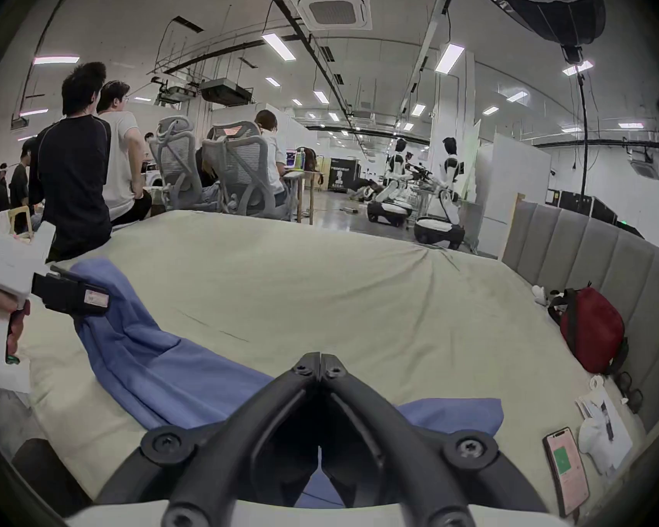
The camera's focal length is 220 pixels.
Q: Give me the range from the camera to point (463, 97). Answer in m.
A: around 3.825 m
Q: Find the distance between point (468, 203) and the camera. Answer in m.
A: around 2.869 m
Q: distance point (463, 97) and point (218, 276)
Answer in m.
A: around 6.521 m
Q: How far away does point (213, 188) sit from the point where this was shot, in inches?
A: around 64.6 in
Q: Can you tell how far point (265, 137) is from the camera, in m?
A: around 1.101 m
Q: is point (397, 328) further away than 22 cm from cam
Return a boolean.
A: true
